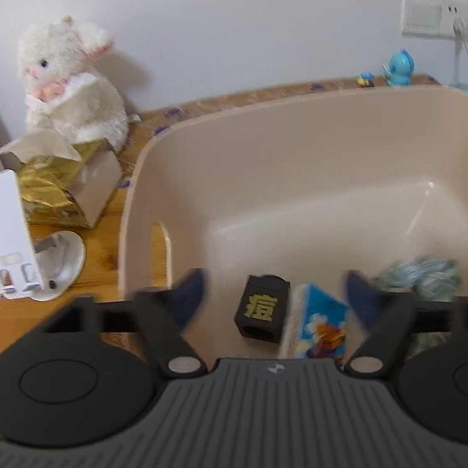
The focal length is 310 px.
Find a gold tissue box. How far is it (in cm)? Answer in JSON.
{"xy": [56, 186], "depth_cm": 28.1}
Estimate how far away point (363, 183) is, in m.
0.313
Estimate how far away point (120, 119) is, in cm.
41.8
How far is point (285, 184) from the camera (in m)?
0.291
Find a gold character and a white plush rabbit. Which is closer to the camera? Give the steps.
Gold character: at (263, 307), depth ≈ 21.0 cm
White plush rabbit: at (68, 82), depth ≈ 32.4 cm
Comparison: 21.0 < 32.4
Closer: gold character
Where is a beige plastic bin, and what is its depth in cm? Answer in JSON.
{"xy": [317, 128], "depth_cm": 25.8}
